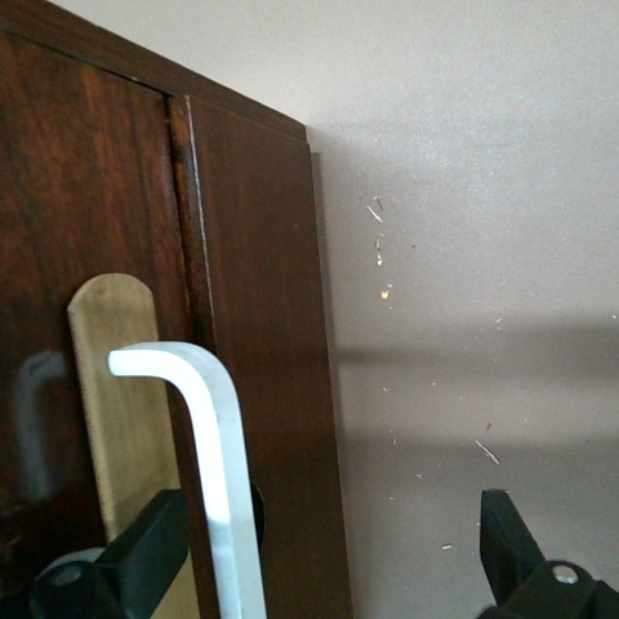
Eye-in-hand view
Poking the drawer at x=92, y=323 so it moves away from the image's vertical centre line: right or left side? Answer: right
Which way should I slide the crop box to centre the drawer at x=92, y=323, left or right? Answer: left
